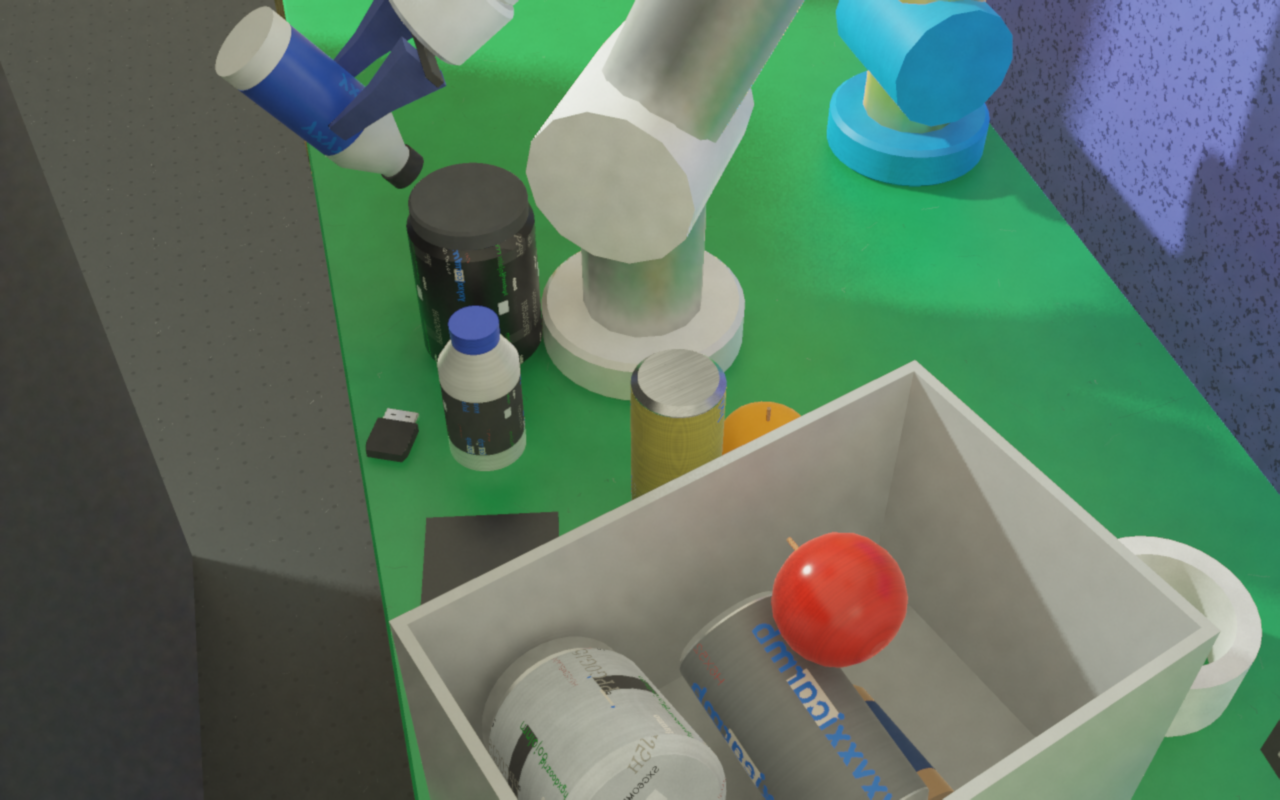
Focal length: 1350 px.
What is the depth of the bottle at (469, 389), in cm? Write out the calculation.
Physical size ≈ 4.9 cm
Edge pixels: (441, 393), (520, 383)
Size in pixels = √((520 − 441)² + (393 − 383)²) = 80 px
Depth = focal length × physical size / size in pixels = 1350 × 4.9 / 80 = 82.7 cm
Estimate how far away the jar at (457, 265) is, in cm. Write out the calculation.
Physical size ≈ 8.0 cm
Edge pixels: (413, 269), (537, 260)
Size in pixels = √((537 − 413)² + (269 − 260)²) = 124 px
Depth = focal length × physical size / size in pixels = 1350 × 8.0 / 124 = 87.1 cm
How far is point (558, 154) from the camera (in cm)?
80.1
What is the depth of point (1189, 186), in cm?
117.7
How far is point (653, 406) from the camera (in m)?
0.732
